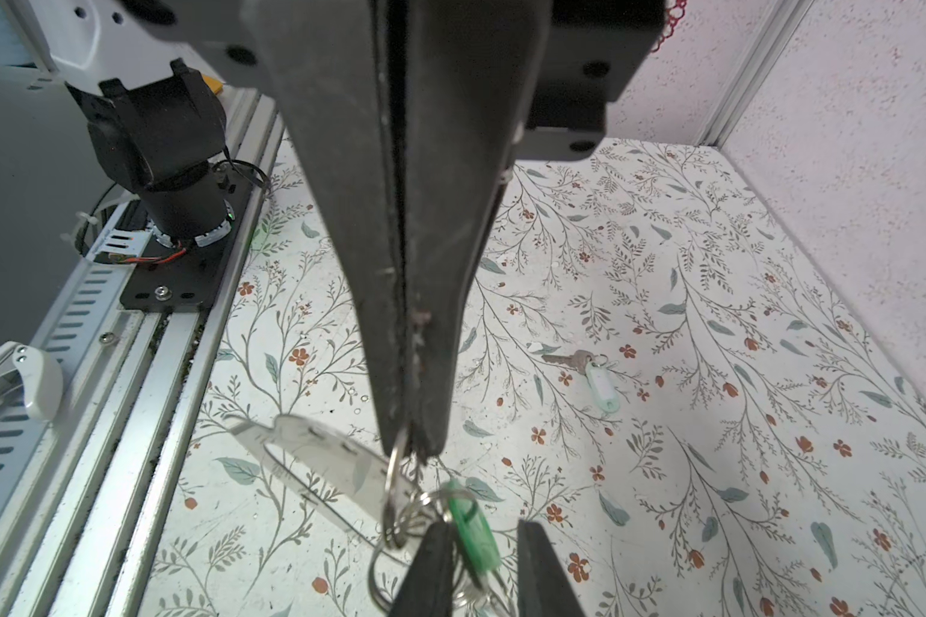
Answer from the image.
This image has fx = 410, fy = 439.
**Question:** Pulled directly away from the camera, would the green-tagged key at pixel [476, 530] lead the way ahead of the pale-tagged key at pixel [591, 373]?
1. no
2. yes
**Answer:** 1

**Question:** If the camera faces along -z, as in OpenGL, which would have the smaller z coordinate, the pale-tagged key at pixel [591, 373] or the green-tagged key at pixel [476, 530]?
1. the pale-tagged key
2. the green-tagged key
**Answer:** 1

